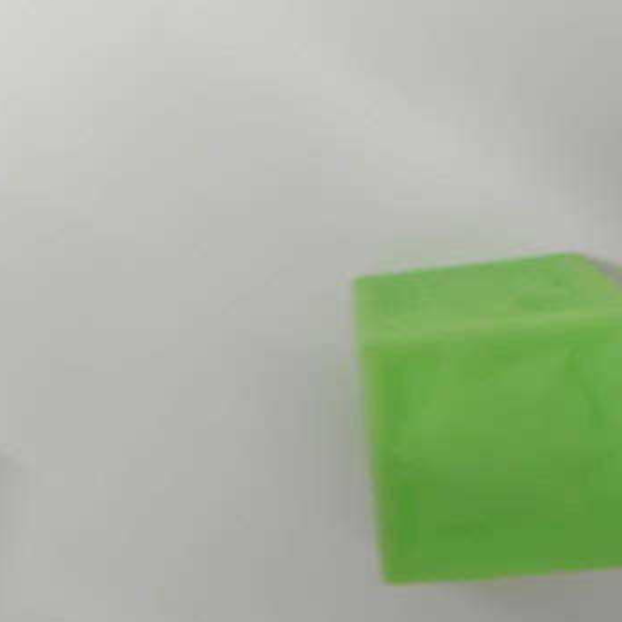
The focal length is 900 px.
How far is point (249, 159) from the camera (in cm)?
21.4
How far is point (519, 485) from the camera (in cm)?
18.0
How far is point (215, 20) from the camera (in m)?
0.206
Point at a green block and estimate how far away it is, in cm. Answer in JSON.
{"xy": [504, 367], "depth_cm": 17.4}
